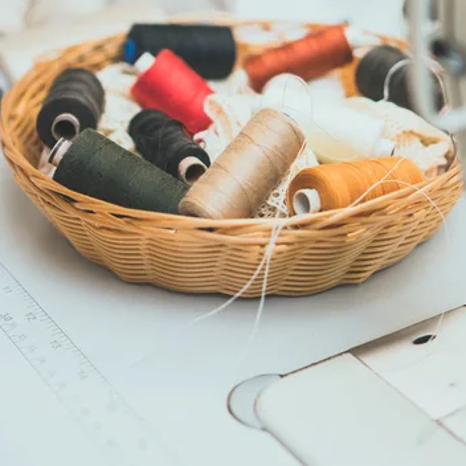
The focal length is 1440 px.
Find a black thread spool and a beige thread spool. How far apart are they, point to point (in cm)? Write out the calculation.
Black thread spool: pixel (114, 174), depth ≈ 70.0 cm
Beige thread spool: pixel (246, 168), depth ≈ 69.4 cm
Gap across the image ≈ 6.5 cm
Depth gap = 70.0 − 69.4 = 0.6 cm
Distance = √(gap across the image² + depth gap²) = √(6.5² + 0.6²) = 6.5 cm
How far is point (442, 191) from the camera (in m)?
0.70
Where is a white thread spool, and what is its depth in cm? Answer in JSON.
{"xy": [327, 122], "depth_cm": 76.1}
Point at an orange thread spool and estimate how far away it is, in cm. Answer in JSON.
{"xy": [350, 183], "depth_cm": 68.7}
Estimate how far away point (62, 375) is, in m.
0.64
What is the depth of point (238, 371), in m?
0.65
